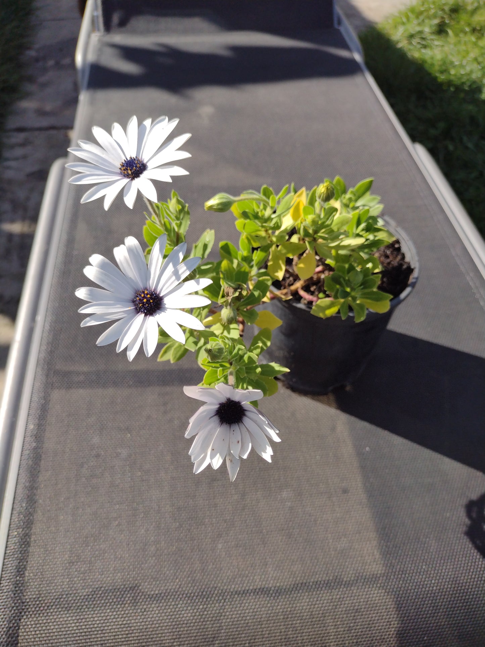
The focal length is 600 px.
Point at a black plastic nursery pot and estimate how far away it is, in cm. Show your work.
Pixel: (330, 336)
Edges: (281, 376), (417, 265)
Size in the image = √((417 - 281)² + (376 - 265)²) = 176 px
Physical size ≈ 15.0 cm
Distance from the camera = focal length × physical size / size in the image = 600 × 15.0 / 176 = 51.1 cm
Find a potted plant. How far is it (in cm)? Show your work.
Pixel: (325, 274)
Edges: (304, 189), (348, 383)
Size in the image = √((348 - 304)² + (383 - 189)²) = 199 px
Physical size ≈ 15.4 cm
Distance from the camera = focal length × physical size / size in the image = 600 × 15.4 / 199 = 46.4 cm
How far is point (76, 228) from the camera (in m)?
0.697
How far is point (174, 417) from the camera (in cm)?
57.2
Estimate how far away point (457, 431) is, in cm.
57.3
